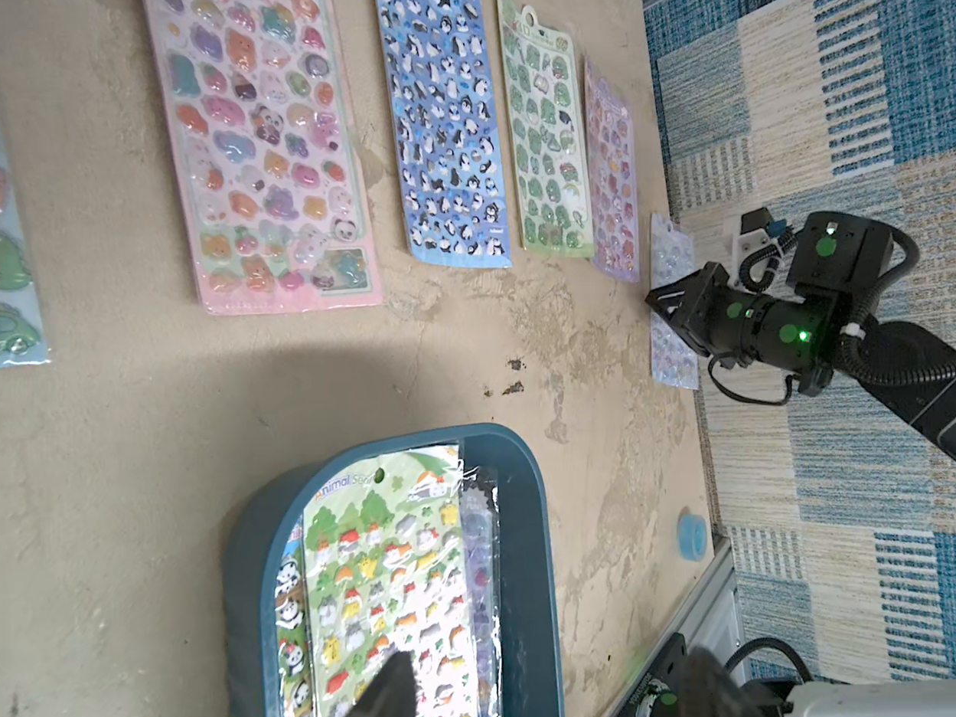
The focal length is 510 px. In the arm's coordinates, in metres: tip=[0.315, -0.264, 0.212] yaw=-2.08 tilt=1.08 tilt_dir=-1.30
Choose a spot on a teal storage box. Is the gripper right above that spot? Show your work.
Teal storage box: at (527, 569)
Going straight down, the gripper lands at: (173, 573)
Error right in the picture ≈ 0.164 m
Error up in the picture ≈ -0.014 m
Picture right, in the arm's axes = (cos(yaw), sin(yaw)) = (cos(-2.08), sin(-2.08)) = (-0.487, -0.873)
Picture up, in the arm's axes = (-sin(yaw), cos(yaw)) = (0.873, -0.487)
Move = error right × picture right + error up × picture up = 0.164 × (-0.487, -0.873) + (-0.014) × (0.873, -0.487) = (-0.092, -0.136) m
Target = tip + move = (0.315, -0.264) + (-0.092, -0.136) = (0.223, -0.400) m
Distance to move = √((-0.092)² + (-0.136)²) = 0.164 m
Lined up (within 0.02 m)? 0.164 ≥ 0.02, so no
